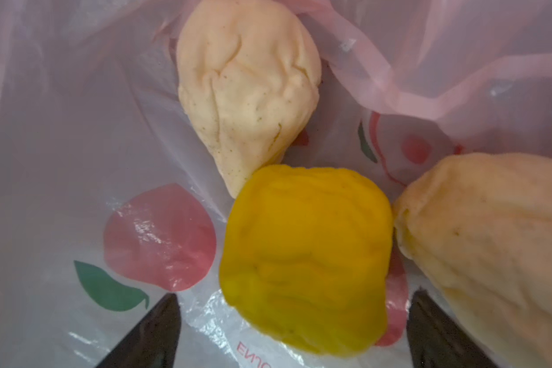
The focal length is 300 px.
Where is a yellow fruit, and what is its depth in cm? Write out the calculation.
Position in the image: (309, 235)
Opposite edges: (223, 254), (388, 265)
Apparent size = sqrt((388 - 223)^2 + (265 - 254)^2) = 165 px
Actual size ≈ 6.3 cm
Distance from the camera = focal length * actual size / apparent size = 300 * 6.3 / 165 = 11.5 cm
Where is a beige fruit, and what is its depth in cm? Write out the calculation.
Position in the image: (249, 67)
Opposite edges: (187, 115), (314, 44)
Apparent size = sqrt((314 - 187)^2 + (115 - 44)^2) = 145 px
Actual size ≈ 6.4 cm
Distance from the camera = focal length * actual size / apparent size = 300 * 6.4 / 145 = 13.2 cm
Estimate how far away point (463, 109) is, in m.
0.151
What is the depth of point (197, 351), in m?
0.164
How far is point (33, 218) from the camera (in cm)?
20.0
